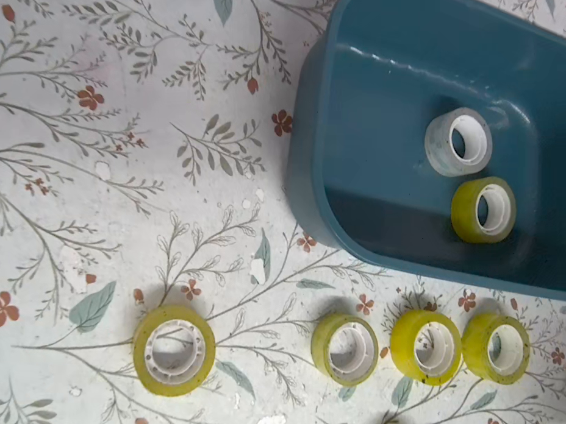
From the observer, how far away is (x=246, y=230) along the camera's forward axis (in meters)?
0.28

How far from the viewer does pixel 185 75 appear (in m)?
0.27

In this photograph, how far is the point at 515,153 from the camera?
1.230ft

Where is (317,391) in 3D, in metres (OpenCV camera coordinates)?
(0.022, 0.120, 0.294)

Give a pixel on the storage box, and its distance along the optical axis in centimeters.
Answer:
(388, 45), 31.7 centimeters

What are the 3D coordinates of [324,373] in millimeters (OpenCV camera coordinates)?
(27, 106, 290)

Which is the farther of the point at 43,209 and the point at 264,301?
the point at 264,301

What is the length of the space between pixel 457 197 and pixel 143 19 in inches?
10.51

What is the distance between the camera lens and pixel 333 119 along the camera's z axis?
312 millimetres

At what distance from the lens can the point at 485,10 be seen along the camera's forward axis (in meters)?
0.28

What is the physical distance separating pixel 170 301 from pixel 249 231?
6.9 cm

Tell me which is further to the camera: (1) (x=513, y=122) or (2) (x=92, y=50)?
(1) (x=513, y=122)

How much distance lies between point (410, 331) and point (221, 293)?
141 mm

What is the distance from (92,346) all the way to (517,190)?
1.159 ft

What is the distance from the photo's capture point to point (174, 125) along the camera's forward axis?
26.8 cm

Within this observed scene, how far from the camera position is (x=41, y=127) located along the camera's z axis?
235mm

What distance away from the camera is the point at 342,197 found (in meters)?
0.31
